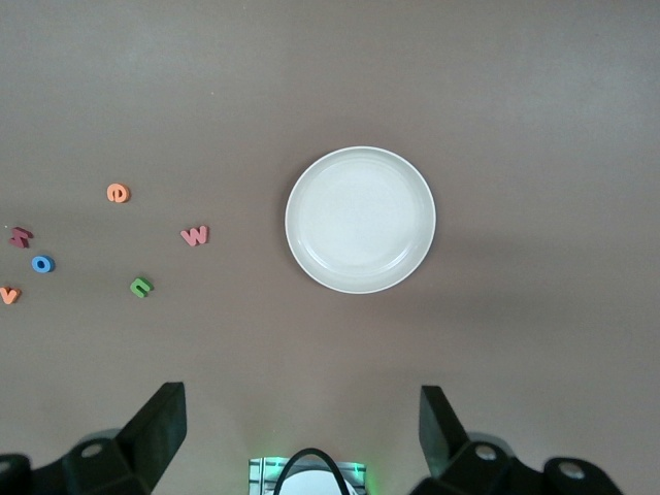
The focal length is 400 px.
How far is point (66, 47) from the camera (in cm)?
48.2
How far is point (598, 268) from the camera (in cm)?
56.9
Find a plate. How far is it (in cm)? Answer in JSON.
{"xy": [361, 208], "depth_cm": 53.9}
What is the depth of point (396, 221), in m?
0.543
